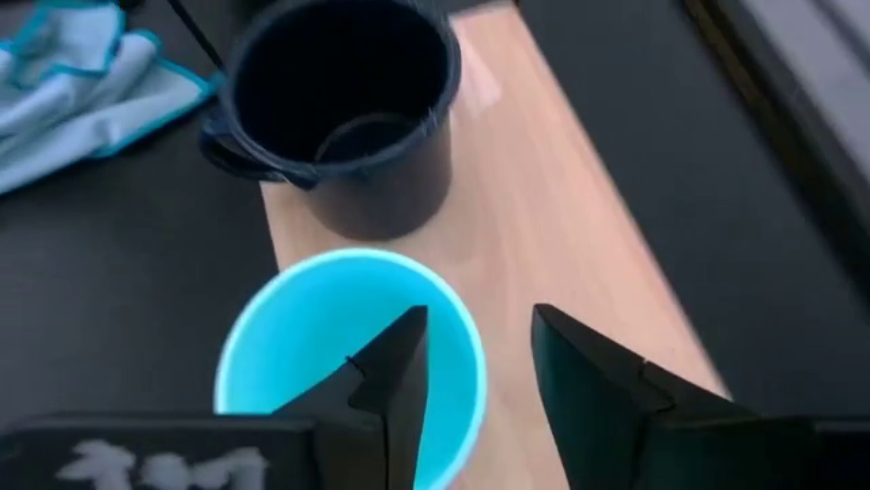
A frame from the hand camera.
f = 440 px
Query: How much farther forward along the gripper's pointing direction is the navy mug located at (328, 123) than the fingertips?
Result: about 17.8 centimeters
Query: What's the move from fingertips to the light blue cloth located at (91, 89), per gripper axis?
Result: 27.4 centimeters to the left, then 5.2 centimeters up, then 25.7 centimeters forward
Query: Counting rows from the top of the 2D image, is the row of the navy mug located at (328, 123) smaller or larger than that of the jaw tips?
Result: smaller
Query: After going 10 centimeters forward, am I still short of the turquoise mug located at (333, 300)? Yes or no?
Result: no
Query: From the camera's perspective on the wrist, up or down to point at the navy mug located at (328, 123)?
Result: up
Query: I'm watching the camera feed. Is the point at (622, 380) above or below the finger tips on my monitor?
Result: below
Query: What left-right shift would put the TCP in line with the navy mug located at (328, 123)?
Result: 7.6 centimeters to the left
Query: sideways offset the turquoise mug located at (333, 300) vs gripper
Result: 4.8 centimeters to the left
